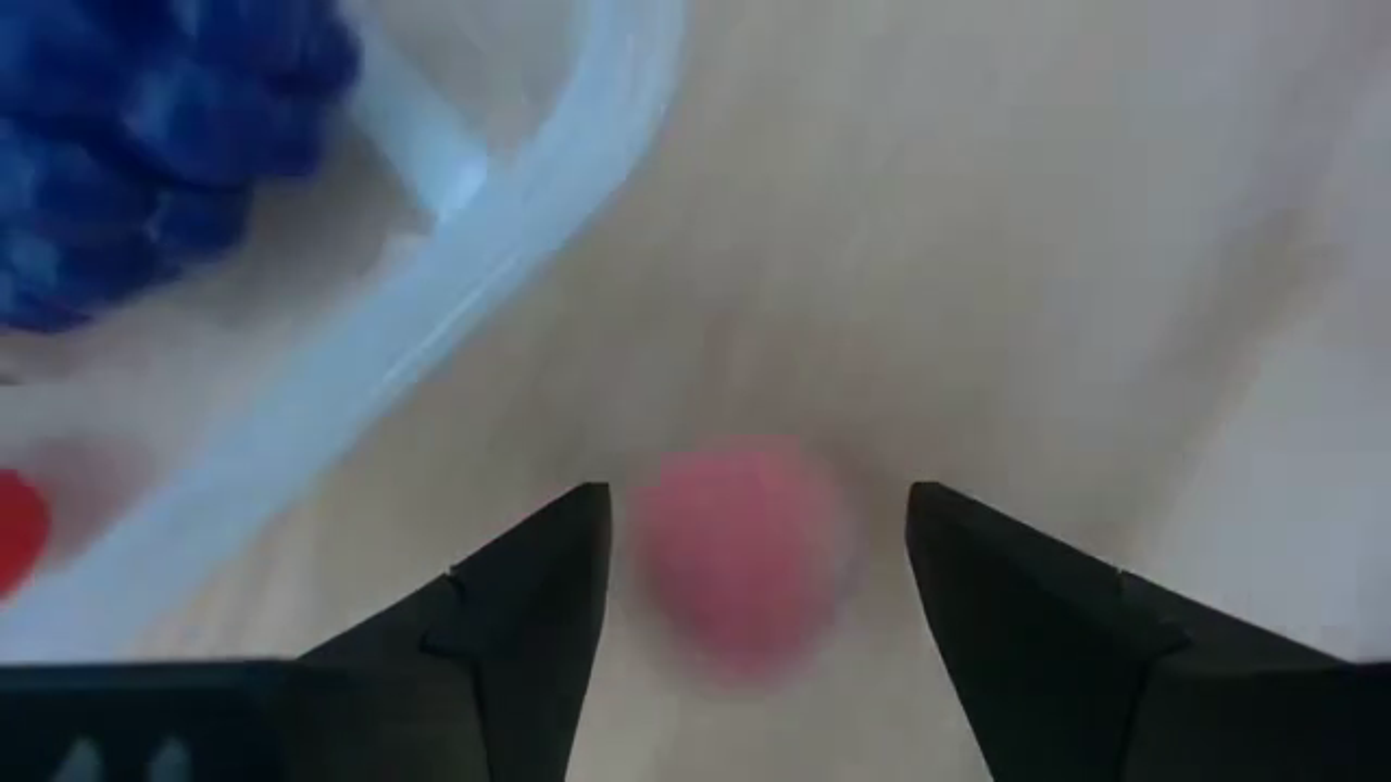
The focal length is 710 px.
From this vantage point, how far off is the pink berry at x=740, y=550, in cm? 12
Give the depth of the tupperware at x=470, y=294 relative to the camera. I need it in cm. 12
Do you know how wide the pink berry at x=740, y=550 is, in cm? 4
